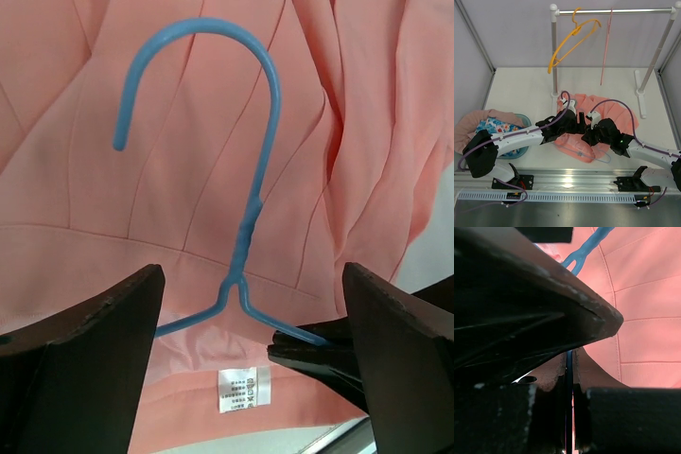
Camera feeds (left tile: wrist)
fingertip-to-care label located at (246, 390) distance (inches): 6
